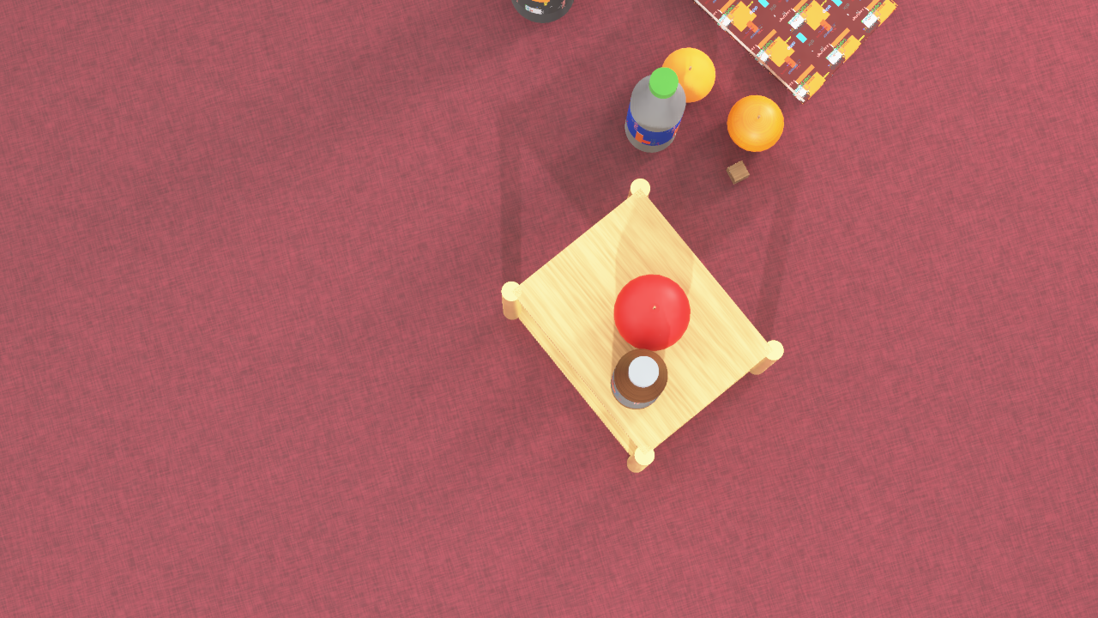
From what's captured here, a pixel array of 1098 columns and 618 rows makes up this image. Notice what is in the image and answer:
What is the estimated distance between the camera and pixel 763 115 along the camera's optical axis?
2398mm

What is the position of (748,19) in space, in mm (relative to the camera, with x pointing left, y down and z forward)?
(-230, -333, 2453)

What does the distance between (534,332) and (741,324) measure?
26.9 cm

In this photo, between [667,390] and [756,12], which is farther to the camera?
[756,12]

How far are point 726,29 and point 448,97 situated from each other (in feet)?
1.088

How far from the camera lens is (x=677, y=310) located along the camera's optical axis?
219.2 cm

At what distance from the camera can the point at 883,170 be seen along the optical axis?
96.52 inches

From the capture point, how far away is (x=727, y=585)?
2391 mm

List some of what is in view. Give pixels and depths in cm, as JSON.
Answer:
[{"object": "bottle", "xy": [655, 111], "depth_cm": 228.5}]

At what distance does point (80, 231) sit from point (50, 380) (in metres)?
0.173

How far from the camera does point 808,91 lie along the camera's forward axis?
96.18 inches

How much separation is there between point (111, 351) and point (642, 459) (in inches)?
24.78

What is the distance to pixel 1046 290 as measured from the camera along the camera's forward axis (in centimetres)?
243.7

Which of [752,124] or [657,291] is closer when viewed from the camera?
[657,291]

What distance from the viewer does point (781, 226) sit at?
8.013 ft

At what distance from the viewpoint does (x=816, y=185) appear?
2448 millimetres

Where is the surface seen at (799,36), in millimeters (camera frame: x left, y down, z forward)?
(-289, -313, 2451)
